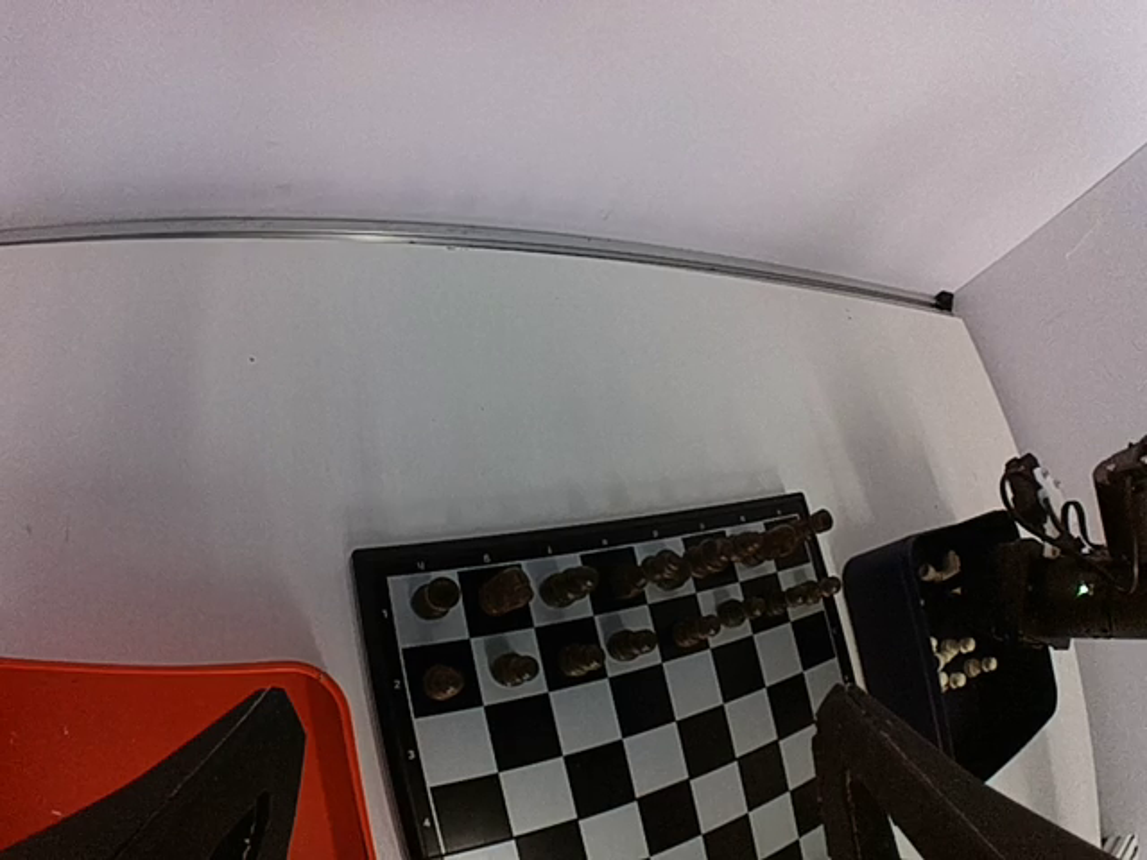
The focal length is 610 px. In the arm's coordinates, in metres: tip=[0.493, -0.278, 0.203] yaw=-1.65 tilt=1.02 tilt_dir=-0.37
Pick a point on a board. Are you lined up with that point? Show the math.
Board: at (671, 753)
Where the gripper would land, going straight down: (386, 727)
Error right in the picture ~ 0.139 m
Error up in the picture ~ -0.012 m
Picture right, in the arm's axes = (cos(yaw), sin(yaw)) = (cos(-1.65), sin(-1.65)) = (-0.079, -0.997)
Picture up, in the arm's axes = (-sin(yaw), cos(yaw)) = (0.997, -0.079)
Move = error right * picture right + error up * picture up = 0.139 * (-0.079, -0.997) + (-0.012) * (0.997, -0.079) = (-0.023, -0.138) m
Goal = tip + move = (0.493, -0.278) + (-0.023, -0.138) = (0.470, -0.416) m
Distance to move = sqrt((-0.023)**2 + (-0.138)**2) = 0.140 m
Lined up (within 0.02 m)? 0.140 >= 0.02, so no
